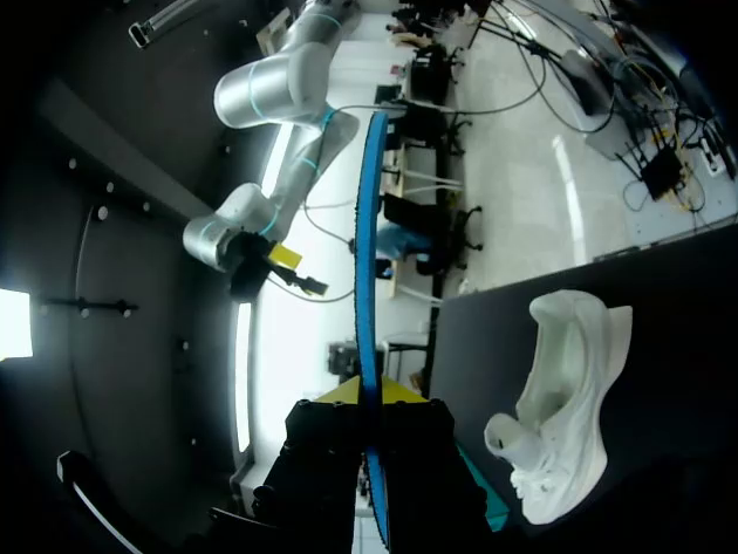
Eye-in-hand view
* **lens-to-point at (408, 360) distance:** 301.2 centimeters
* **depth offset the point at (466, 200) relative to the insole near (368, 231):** 242.1 centimeters
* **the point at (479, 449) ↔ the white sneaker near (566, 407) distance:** 36.7 centimeters
